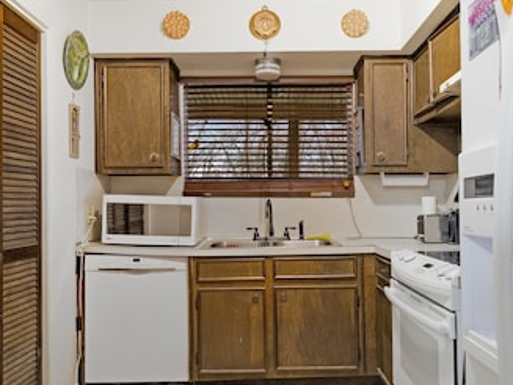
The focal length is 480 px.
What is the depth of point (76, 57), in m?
3.07
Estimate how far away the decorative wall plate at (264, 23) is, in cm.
326.4
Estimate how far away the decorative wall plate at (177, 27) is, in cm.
327.9
